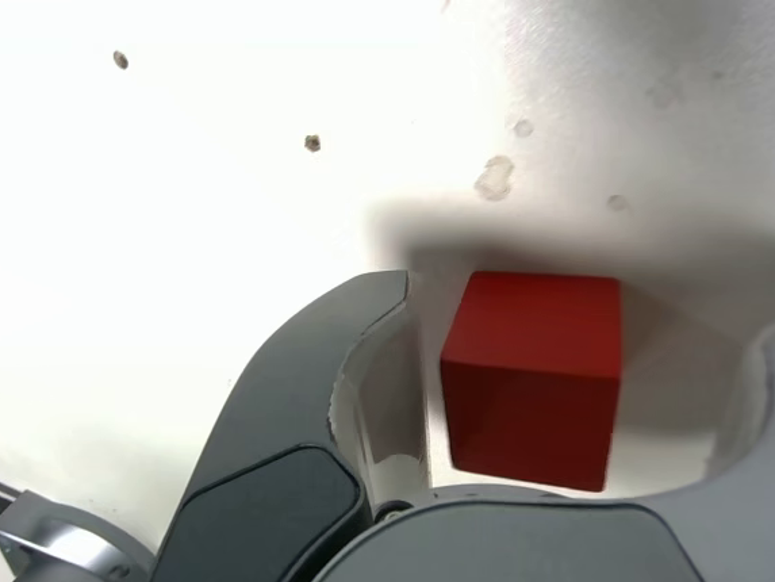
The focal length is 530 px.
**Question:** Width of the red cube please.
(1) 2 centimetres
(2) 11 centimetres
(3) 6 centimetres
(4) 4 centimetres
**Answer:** (4) 4 centimetres

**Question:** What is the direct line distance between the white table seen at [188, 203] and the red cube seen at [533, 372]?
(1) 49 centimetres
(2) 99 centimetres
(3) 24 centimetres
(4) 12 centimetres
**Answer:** (4) 12 centimetres

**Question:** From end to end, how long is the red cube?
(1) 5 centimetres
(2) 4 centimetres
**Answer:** (1) 5 centimetres

